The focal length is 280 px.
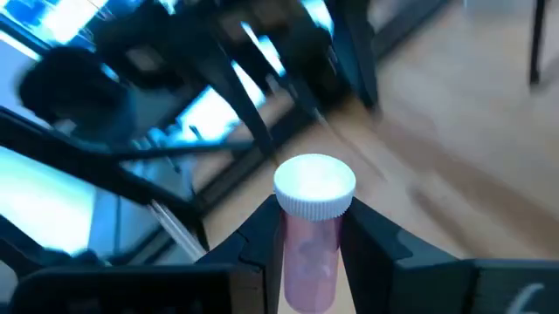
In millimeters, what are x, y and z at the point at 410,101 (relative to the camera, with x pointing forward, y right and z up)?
(431, 190, 87)

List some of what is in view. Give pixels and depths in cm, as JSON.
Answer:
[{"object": "pink bottle", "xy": [311, 235], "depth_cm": 8.9}]

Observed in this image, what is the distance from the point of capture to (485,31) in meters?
0.418

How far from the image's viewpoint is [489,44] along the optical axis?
15.86 inches

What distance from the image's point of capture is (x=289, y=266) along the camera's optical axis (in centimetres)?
9.9

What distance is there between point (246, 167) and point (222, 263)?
0.496 m

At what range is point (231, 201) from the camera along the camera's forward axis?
21.51 inches

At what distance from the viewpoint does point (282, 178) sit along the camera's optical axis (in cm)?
9.3

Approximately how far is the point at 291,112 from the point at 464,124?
29.0 cm

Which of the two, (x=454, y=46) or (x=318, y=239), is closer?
(x=318, y=239)

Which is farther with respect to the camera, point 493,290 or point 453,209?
point 453,209

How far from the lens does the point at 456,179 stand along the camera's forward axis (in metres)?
0.338

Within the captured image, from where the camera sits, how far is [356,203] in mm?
95

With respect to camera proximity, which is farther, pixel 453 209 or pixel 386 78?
pixel 386 78

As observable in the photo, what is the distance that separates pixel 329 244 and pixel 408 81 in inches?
16.89

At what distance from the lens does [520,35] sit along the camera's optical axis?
0.384m

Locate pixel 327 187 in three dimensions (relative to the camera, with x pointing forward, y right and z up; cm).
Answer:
(8.8, 1.3, -0.9)
